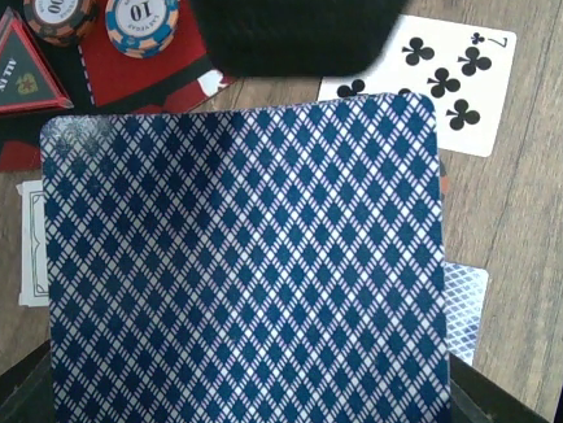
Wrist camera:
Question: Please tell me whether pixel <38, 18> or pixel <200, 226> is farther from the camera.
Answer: Pixel <38, 18> is the farther one.

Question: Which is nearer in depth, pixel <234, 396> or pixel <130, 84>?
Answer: That would be pixel <234, 396>.

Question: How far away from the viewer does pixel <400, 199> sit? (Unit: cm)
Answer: I'd say 7.2 centimetres.

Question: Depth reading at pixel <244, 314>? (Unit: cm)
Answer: The camera is 7.3 centimetres from pixel <244, 314>.

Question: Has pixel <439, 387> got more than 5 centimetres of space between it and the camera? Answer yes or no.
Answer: Yes

